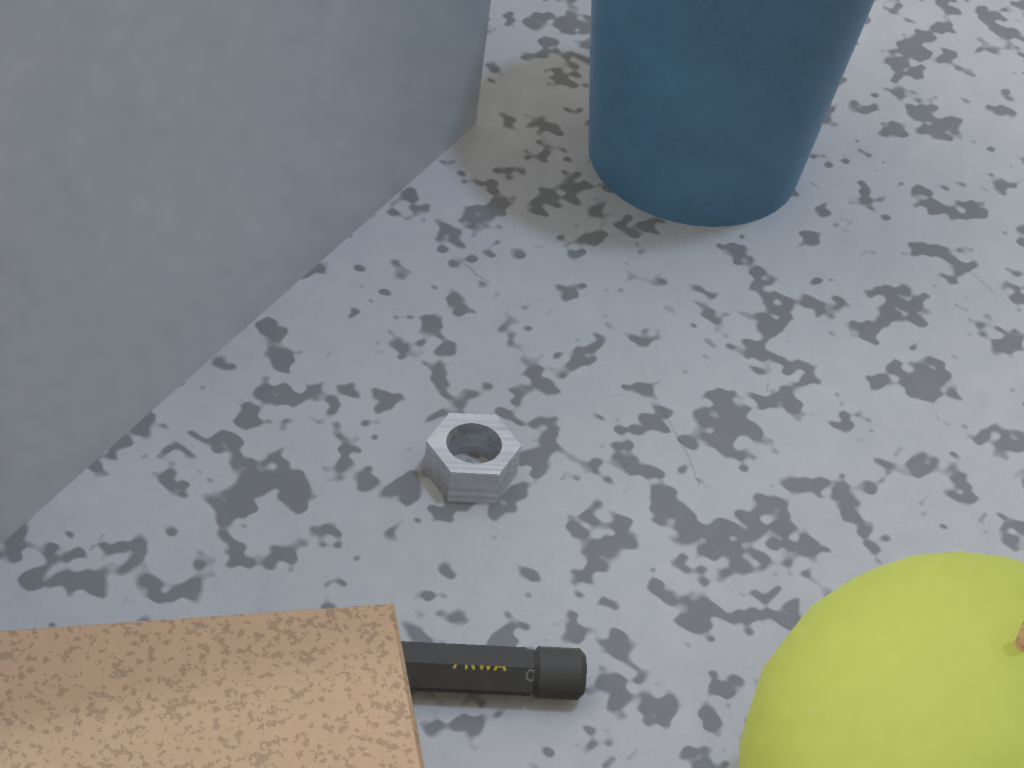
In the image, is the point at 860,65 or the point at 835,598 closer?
the point at 835,598

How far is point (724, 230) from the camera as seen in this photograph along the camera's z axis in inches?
19.47

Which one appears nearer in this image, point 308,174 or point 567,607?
point 567,607

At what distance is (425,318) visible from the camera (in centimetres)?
46.3

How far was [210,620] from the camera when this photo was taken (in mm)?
329

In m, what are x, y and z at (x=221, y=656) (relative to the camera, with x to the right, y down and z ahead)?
(-0.043, 0.040, 0.325)

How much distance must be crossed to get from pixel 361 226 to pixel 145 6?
0.399 ft

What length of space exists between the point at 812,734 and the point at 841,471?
0.121 metres

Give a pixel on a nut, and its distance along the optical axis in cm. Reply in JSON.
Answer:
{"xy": [477, 441], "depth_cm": 43.3}

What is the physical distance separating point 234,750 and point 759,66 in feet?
0.681

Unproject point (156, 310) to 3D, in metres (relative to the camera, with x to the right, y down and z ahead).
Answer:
(-0.068, -0.014, 0.418)

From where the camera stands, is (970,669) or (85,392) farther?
(85,392)

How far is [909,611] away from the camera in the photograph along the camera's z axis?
0.333 meters

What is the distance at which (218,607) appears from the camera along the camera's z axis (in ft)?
1.314

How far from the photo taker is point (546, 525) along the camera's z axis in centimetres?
42.4

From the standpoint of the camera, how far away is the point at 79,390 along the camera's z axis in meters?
0.405

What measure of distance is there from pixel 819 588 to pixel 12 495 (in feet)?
0.499

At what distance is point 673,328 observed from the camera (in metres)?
0.469
